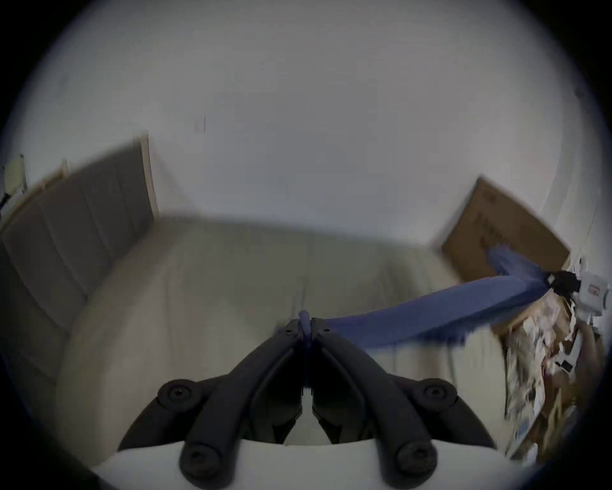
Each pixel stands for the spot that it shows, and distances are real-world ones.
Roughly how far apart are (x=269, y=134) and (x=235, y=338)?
61.0 cm

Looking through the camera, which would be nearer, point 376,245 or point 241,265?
point 241,265

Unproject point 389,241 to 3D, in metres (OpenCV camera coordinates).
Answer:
(0.358, -0.017, 0.728)

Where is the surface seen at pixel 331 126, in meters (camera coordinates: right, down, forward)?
(0.086, -0.408, 0.529)

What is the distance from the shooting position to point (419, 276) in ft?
1.917

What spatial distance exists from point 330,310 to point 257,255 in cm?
25.6

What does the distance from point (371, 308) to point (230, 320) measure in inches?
13.62

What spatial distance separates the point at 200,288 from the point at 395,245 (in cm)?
72.4

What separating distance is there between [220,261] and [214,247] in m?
0.065

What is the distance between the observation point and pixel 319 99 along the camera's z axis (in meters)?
0.467

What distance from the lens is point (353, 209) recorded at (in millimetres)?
750

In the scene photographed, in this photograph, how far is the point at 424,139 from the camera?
539mm

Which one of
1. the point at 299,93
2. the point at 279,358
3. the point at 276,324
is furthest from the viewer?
the point at 299,93

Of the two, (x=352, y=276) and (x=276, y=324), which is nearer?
(x=276, y=324)

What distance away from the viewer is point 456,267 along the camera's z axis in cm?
69.6

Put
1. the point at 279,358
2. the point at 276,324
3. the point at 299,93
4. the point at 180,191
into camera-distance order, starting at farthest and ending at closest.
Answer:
the point at 180,191 > the point at 299,93 > the point at 276,324 > the point at 279,358

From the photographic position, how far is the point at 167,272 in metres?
0.392

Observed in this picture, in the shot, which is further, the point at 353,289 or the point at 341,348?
the point at 353,289

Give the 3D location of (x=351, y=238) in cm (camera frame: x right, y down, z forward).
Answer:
(17.2, -2.7, 68.3)

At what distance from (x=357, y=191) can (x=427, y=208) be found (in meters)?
0.388

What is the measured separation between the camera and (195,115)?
0.455 metres

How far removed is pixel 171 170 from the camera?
1.893 ft

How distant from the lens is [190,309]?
33.6 cm
